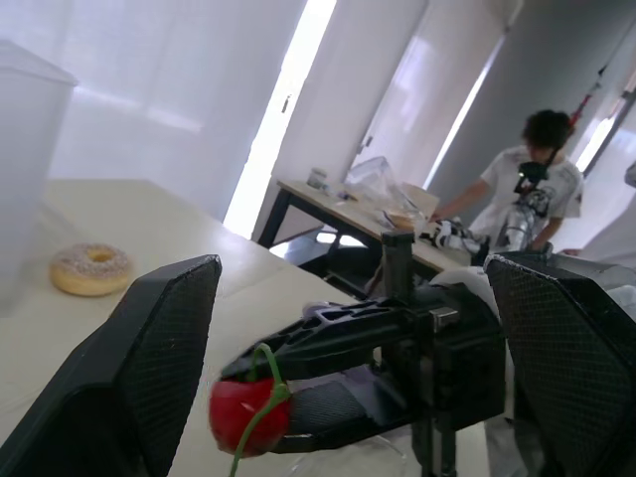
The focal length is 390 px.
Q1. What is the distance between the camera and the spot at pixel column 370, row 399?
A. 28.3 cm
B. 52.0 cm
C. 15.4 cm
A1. C

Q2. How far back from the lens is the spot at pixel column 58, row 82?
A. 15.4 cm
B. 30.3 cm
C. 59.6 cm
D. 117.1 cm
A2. B

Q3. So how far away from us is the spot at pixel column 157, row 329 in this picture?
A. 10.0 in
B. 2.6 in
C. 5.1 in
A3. B

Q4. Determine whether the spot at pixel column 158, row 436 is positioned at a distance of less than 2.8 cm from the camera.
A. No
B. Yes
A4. A

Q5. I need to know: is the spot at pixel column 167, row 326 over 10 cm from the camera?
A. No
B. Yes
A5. A

